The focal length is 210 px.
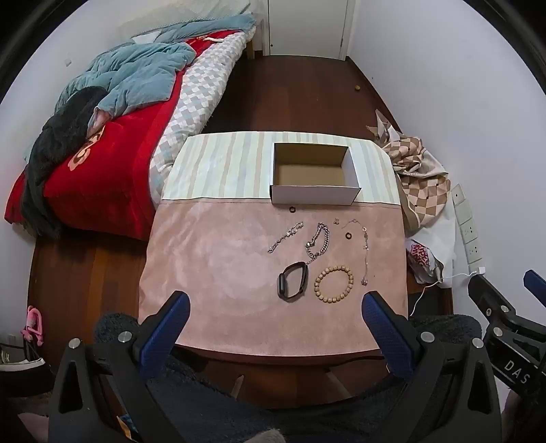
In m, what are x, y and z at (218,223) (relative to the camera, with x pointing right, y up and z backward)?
(-0.119, 0.017, -0.431)

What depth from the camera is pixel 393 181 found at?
47.1cm

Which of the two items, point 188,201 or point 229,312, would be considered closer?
point 229,312

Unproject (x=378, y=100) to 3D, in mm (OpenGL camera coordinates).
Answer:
(832, 1052, -1281)

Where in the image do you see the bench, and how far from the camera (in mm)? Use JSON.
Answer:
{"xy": [212, 273], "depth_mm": 388}

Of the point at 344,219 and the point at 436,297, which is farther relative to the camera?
the point at 436,297

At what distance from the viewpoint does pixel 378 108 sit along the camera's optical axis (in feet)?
4.244

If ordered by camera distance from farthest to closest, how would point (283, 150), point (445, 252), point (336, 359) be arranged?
point (445, 252)
point (283, 150)
point (336, 359)

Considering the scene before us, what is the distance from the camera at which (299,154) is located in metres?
0.460

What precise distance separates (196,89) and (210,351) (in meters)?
0.853

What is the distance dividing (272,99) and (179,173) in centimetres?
117.8

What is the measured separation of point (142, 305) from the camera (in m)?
0.356

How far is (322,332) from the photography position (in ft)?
1.123

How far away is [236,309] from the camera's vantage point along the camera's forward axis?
36.1 centimetres

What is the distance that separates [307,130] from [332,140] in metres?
0.734

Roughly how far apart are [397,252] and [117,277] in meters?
1.131

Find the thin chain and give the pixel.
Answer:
(365, 252)

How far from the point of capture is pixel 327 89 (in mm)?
1385

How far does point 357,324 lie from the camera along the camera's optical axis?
0.346 meters
